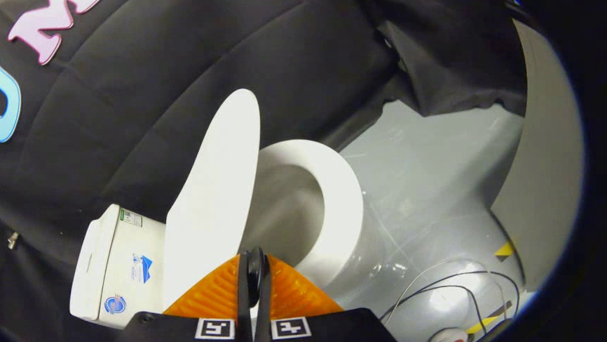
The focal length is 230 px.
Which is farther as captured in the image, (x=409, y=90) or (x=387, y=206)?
(x=409, y=90)

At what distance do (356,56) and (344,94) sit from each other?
18.0 centimetres

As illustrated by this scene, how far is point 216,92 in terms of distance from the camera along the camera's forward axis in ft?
2.007

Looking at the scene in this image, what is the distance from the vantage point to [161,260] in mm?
422

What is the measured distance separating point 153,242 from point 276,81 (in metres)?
0.643

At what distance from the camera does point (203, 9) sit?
17.50 inches

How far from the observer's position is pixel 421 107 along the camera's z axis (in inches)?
33.89

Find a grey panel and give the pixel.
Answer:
(549, 172)

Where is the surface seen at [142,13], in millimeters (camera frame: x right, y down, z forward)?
(-404, -506, 363)

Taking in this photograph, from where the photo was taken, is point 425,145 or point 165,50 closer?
point 165,50

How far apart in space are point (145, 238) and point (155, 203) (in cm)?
32.9

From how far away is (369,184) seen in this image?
0.827 m

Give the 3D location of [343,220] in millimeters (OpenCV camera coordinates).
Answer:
(56, 76, 307)

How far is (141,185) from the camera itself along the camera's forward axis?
0.649 metres

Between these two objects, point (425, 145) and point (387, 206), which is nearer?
point (387, 206)

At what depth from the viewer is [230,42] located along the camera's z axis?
1.780ft

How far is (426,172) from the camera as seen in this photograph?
2.448ft

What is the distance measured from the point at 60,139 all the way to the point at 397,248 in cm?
115.8
